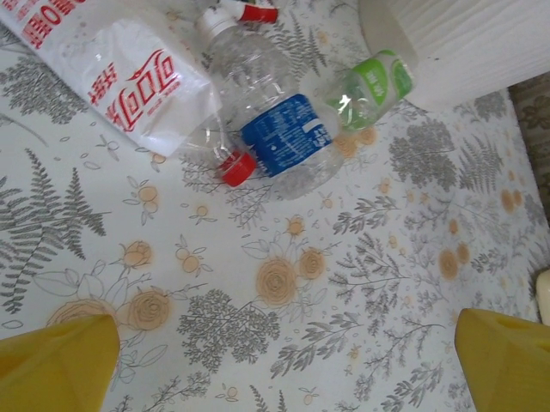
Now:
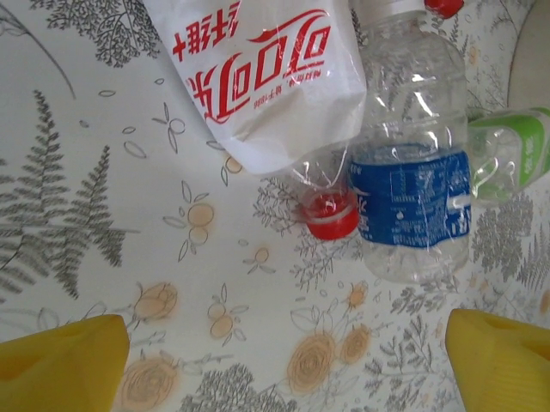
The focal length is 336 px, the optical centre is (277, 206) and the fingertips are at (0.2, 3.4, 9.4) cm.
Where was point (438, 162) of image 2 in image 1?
[280, 105]
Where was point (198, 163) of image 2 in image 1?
[134, 163]
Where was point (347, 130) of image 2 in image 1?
[212, 107]
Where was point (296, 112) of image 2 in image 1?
[176, 109]
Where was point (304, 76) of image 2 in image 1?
[171, 88]
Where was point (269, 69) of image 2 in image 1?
[148, 91]
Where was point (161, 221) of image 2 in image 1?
[122, 203]
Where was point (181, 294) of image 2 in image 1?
[153, 246]
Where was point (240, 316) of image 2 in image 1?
[201, 254]
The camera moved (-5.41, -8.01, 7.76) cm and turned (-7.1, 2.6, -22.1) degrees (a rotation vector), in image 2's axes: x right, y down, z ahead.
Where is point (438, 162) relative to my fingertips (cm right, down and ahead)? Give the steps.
Match in image 1: (280, 105)
Lens distortion: small
Without the rotation = (280, 105) rotated by (7.1, -2.6, 22.1) degrees = (313, 65)
Shift in x = 313 - 438 = -125 px
Pixels from centre = 313 - 277 = 36 px
Depth = (focal length · move right - pixels from centre · move ahead) / shift = (336 · (-5.41) - 36 · 7.76) / (-125) = (-1817.76 - 279.36) / (-125) = -2097.12 / (-125) = 16.8 cm
Right of the camera = (x - centre x) · depth / focal length = (438 - 277) · 16.8 / 336 = 8.1 cm
Down from the camera = (y - centre y) · depth / focal length = (162 - 206) · 16.8 / 336 = -2.2 cm
Offset = (right, down, depth) - fingertips = (8.1, -2.2, 16.8) - (0.2, 3.4, 9.4) = (7.9, -5.6, 7.4) cm
Is that point where the fingertips would close? no
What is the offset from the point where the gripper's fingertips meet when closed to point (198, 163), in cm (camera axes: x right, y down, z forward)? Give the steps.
Match in image 1: (134, 163)
Lens distortion: small
Without the rotation = (134, 163) rotated by (7.1, -2.6, 22.1) degrees = (147, 62)
Shift in y = 62 - 163 = -101 px
Pixels from centre = 62 - 206 = -144 px
Depth = (focal length · move down - pixels from centre · move ahead) / shift = (336 · (-8.01) - (-144) · 7.76) / (-101) = (-2691.36 - (-1117.44)) / (-101) = -1573.92 / (-101) = 15.6 cm
Right of the camera = (x - centre x) · depth / focal length = (198 - 277) · 15.6 / 336 = -3.7 cm
Down from the camera = (y - centre y) · depth / focal length = (163 - 206) · 15.6 / 336 = -2.0 cm
Offset = (right, down, depth) - fingertips = (-3.7, -2.0, 15.6) - (0.2, 3.4, 9.4) = (-3.9, -5.4, 6.2) cm
Is that point where the fingertips would close? no
